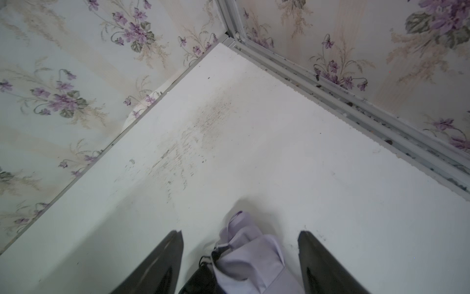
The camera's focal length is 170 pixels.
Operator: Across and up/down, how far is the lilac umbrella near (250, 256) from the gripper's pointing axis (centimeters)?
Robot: Right: 1.5 centimeters; down: 9.7 centimeters
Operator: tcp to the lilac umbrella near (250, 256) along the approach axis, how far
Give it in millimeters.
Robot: 51 millimeters
